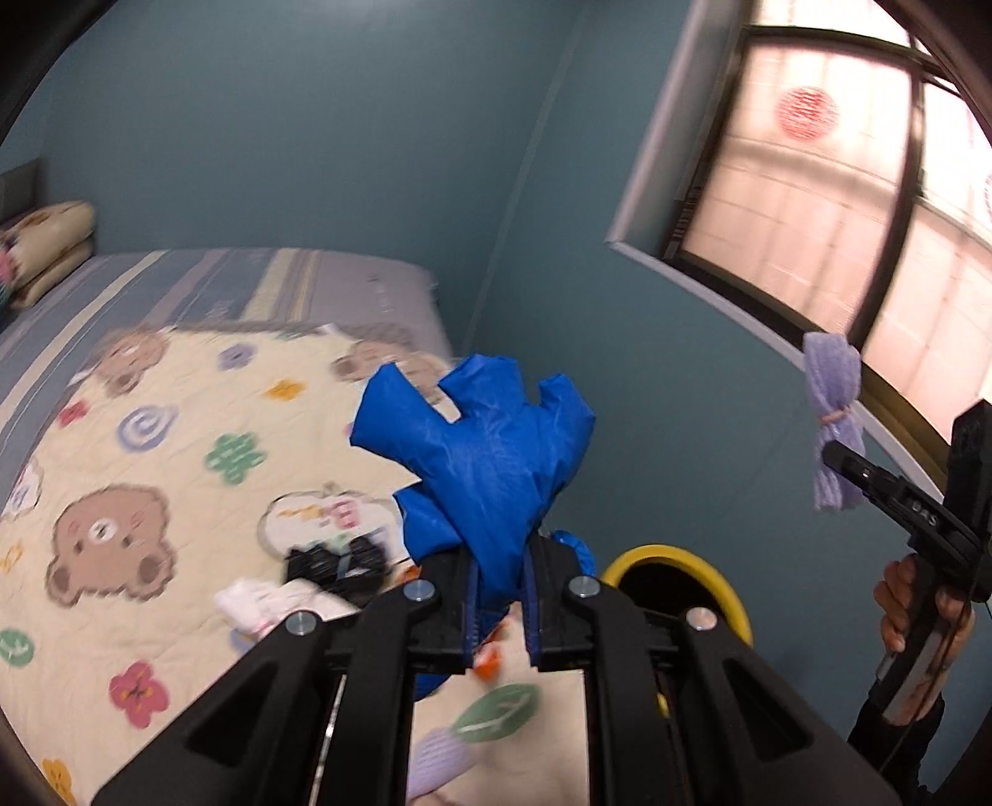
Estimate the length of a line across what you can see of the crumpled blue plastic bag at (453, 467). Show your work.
Actual size ≈ 6.3 cm
Edges: (413, 558), (503, 357)
Size in pixels = √((503 - 413)² + (558 - 357)²) = 220 px
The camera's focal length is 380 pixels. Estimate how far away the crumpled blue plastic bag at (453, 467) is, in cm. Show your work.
Depth = focal length · actual size / size in pixels = 380 · 6.3 / 220 = 10.9 cm
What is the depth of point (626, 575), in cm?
48.8
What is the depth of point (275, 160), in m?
1.097
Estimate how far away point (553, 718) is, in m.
0.299
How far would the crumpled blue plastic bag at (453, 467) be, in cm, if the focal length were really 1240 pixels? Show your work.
Depth = focal length · actual size / size in pixels = 1240 · 6.3 / 220 = 35.5 cm
